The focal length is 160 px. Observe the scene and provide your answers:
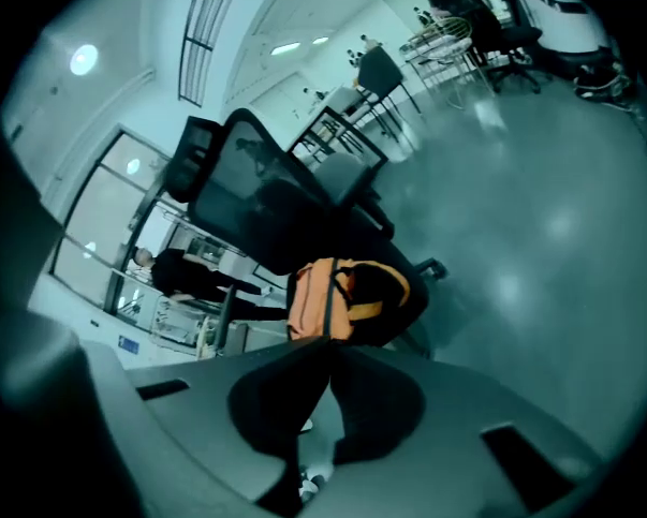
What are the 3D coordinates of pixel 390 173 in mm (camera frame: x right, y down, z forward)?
(572, -744, 1240)

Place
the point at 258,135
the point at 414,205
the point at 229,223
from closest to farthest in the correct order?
the point at 258,135 → the point at 229,223 → the point at 414,205

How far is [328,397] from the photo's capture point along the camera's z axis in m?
0.932

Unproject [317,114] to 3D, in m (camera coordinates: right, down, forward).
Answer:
(-0.041, -0.756, 0.677)

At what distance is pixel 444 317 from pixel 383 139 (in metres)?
1.826

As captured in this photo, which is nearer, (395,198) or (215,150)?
(215,150)

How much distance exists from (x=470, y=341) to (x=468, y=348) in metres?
0.031

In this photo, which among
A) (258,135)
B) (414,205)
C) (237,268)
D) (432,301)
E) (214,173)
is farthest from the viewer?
(237,268)

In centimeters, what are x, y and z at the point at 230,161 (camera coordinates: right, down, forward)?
(-34.1, -35.0, 49.0)

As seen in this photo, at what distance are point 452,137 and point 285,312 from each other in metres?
1.689

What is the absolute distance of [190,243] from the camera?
3.249 meters

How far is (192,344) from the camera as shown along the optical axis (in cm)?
264.7

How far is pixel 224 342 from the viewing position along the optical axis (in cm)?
44.3

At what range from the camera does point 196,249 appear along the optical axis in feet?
11.017

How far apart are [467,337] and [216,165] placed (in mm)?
1273

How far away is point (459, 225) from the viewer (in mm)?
722

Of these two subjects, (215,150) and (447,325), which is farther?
(447,325)

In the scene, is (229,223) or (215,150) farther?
(229,223)

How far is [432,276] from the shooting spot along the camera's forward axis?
773 millimetres

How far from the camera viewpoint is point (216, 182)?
0.531 metres

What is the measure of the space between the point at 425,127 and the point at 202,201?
185.7 centimetres

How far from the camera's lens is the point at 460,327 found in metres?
0.587

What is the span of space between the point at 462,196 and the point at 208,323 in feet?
6.867
